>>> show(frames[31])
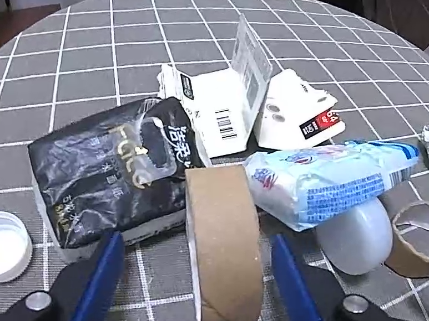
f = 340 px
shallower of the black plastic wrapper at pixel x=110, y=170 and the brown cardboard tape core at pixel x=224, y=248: The brown cardboard tape core.
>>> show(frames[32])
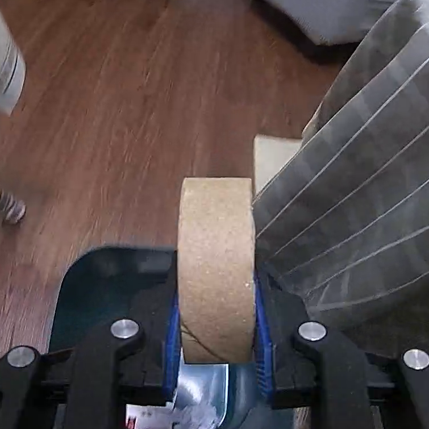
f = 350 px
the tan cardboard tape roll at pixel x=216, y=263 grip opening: 2 cm.
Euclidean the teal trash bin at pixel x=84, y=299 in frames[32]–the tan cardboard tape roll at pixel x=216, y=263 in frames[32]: 32 cm.
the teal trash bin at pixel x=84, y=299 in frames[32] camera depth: 35 cm.
